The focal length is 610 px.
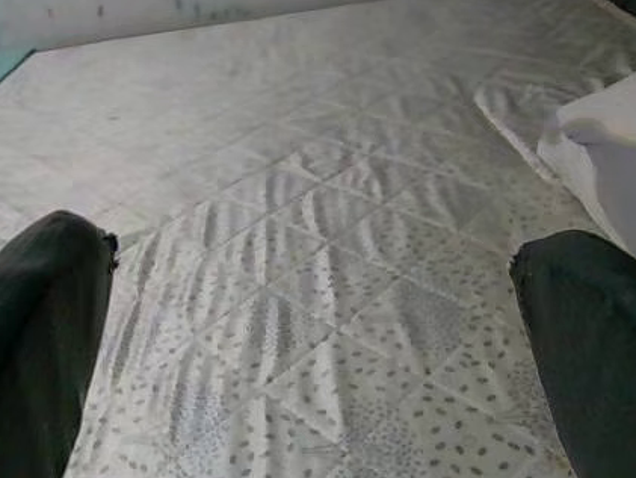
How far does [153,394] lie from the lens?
0.567 meters

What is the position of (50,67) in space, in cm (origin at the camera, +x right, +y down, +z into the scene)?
(-60.1, -38.6, 132.3)

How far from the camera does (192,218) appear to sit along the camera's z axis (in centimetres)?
78.8

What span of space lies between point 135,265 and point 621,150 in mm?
541

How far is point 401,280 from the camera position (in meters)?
0.657

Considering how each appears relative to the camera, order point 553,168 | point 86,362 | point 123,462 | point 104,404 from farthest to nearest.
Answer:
point 553,168 > point 104,404 > point 123,462 > point 86,362

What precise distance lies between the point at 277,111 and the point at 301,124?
0.072m

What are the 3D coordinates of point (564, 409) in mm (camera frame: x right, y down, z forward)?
(36, 25, 94)

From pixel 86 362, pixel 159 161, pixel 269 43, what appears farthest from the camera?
pixel 269 43

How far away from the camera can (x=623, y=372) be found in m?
0.078

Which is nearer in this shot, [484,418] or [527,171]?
[484,418]

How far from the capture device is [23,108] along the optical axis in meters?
1.163

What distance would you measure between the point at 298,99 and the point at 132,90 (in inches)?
13.91

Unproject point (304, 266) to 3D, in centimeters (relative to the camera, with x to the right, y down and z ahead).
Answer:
(-1.6, 3.1, 68.9)

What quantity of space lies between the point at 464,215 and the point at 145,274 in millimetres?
381

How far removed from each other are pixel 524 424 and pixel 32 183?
76.5 cm

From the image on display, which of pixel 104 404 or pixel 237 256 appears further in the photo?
pixel 237 256

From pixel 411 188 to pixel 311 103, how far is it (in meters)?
0.305

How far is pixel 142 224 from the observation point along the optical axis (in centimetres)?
78.8

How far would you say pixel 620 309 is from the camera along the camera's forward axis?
7.8cm

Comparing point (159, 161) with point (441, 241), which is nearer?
point (441, 241)

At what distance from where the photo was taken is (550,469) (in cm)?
47.6

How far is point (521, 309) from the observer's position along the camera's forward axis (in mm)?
107
